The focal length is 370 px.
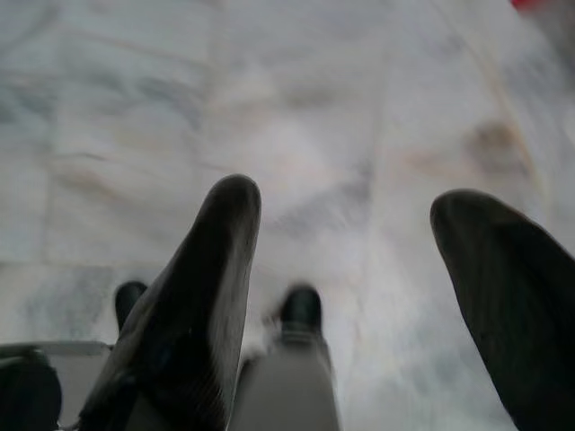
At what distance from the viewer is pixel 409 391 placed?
62.8 cm

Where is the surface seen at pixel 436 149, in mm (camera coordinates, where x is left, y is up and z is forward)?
(-268, 116, 642)

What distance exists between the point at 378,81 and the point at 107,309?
64.1 centimetres

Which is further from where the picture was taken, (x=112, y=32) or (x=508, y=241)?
(x=112, y=32)

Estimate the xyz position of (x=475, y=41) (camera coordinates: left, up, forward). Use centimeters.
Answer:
(-34.5, 31.5, 65.0)

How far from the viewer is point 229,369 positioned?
0.238 feet

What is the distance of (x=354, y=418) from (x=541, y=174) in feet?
1.812

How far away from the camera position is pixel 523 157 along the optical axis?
0.647 metres

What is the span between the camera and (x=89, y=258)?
2.132 feet

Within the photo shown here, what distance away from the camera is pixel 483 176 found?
2.108 feet

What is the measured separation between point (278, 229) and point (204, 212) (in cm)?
55.5

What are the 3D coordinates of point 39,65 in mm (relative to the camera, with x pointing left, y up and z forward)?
(566, 339, 815)

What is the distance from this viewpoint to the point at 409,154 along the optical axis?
642 millimetres

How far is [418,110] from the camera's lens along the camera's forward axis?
644 millimetres

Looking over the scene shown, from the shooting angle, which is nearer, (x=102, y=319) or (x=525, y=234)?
(x=525, y=234)

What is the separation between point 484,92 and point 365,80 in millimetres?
218

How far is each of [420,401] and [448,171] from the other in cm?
40.9

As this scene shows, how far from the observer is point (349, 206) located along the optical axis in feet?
2.101

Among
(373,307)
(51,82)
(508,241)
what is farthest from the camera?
(51,82)

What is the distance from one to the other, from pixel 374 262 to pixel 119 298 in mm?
450

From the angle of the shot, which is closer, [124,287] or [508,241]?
[508,241]

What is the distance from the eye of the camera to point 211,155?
0.649 m

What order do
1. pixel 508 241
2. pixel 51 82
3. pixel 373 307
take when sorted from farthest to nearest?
pixel 51 82 → pixel 373 307 → pixel 508 241
